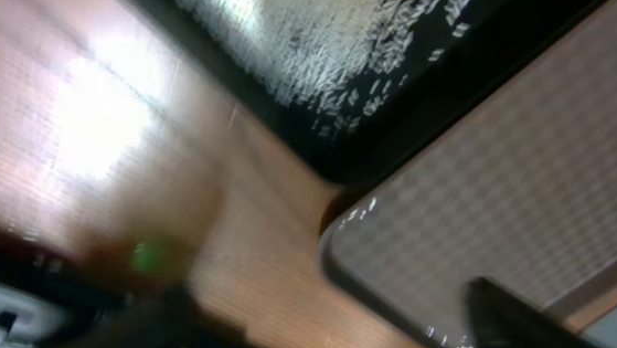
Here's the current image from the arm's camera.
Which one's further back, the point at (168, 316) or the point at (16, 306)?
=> point at (16, 306)
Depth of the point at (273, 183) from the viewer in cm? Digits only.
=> 23.3
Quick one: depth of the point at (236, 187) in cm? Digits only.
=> 22.9
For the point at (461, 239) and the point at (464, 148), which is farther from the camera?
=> point at (461, 239)
